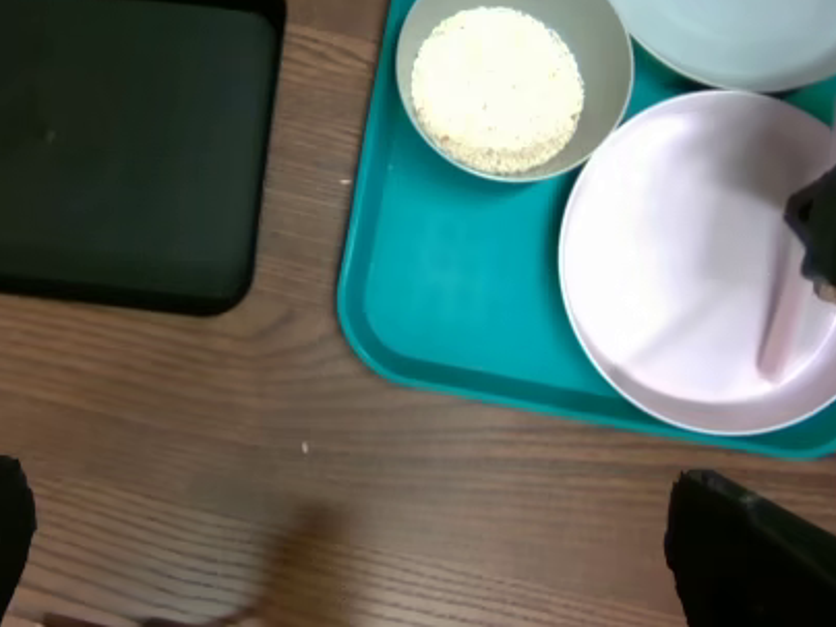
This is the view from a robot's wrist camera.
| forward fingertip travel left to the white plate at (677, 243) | 27.3 centimetres. |
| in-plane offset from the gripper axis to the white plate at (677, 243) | Right by 18.4 centimetres and down by 8.8 centimetres. |
